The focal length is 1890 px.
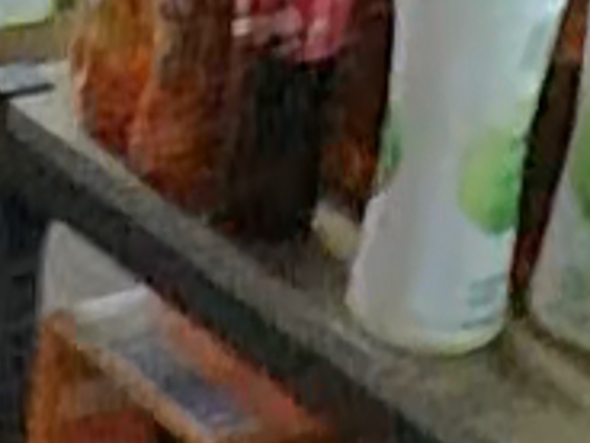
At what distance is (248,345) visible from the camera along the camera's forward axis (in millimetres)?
1058

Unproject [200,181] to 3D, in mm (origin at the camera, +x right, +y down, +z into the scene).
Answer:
(-60, -26, 1206)

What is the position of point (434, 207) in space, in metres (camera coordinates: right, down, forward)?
(0.077, -0.008, 1.067)

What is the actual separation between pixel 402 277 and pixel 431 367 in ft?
0.173

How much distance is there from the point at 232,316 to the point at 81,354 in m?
0.282

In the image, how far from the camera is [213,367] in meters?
1.260

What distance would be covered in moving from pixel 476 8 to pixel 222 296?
0.212 meters

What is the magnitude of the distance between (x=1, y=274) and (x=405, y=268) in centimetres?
70.0

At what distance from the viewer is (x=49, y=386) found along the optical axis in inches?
50.75

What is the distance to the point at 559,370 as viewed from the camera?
1.054 meters

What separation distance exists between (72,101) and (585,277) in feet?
1.595

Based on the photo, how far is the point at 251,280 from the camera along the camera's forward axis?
1049mm

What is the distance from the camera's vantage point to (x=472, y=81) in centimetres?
106.8

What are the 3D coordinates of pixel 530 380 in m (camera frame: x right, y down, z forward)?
(0.128, 0.086, 1.055)

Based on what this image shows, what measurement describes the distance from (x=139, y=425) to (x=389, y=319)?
0.326 metres

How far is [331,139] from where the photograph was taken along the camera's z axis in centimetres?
122.3

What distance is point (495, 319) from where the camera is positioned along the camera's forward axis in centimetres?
108.7

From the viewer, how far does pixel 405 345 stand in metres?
1.045
